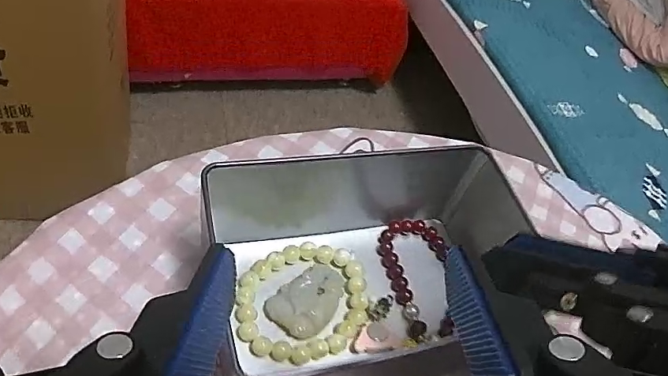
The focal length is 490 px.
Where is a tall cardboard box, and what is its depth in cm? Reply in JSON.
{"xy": [1, 11], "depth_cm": 60.4}
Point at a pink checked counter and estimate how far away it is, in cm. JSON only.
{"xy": [91, 257], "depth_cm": 22.3}
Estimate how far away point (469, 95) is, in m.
1.13
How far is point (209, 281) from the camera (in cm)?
10.3
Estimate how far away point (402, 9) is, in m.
1.31
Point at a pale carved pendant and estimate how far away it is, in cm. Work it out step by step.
Pixel: (304, 301)
Endpoints: (290, 281), (328, 324)
Size in pixels = √((328 - 290)² + (324 - 281)²) = 57 px
True size ≈ 2.8 cm
Depth = focal length · true size / size in pixels = 490 · 2.8 / 57 = 24.1 cm
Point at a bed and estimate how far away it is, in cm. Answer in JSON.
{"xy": [619, 108], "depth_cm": 102.5}
